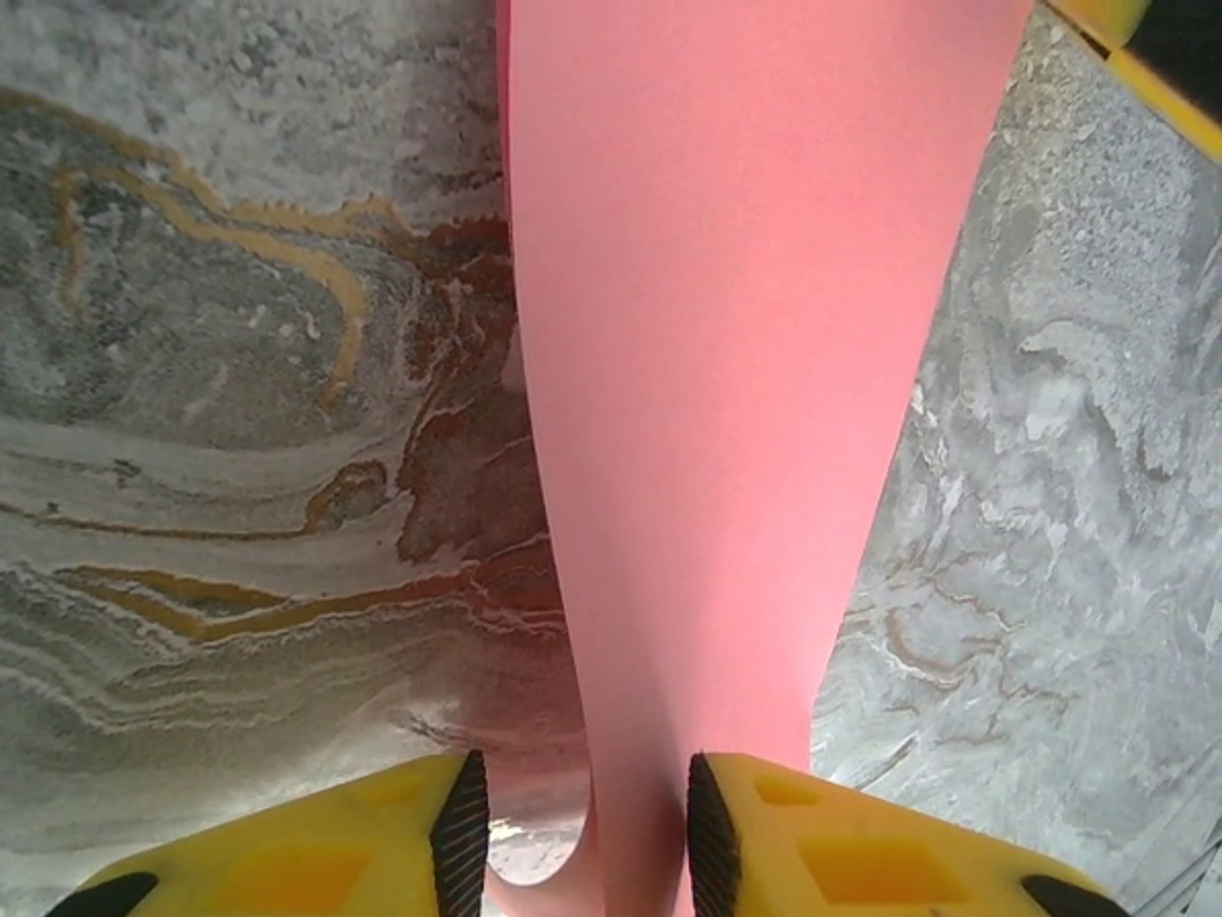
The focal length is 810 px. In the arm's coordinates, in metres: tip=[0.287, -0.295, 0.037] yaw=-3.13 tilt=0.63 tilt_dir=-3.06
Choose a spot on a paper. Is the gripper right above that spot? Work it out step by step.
Paper: pixel (730, 413)
Where the gripper would land: (485, 694)
Gap right in the image ≈ 0.042 m
Gap up in the image ≈ 0.033 m
Image right, in the arm's axes = (cos(yaw), sin(yaw)) = (cos(-3.13), sin(-3.13)) = (-1.000, -0.012)
Image up, in the arm's axes = (-sin(yaw), cos(yaw)) = (0.012, -1.000)
Move = gap right × image right + gap up × image up = 0.042 × (-1.000, -0.012) + 0.033 × (0.012, -1.000) = (-0.042, -0.034) m
Goal = tip + move = (0.287, -0.295) + (-0.042, -0.034) = (0.245, -0.329) m
Distance to move = √((-0.042)² + (-0.034)²) = 0.054 m
Lined up (within 0.02 m)? 0.054 ≥ 0.02, so no
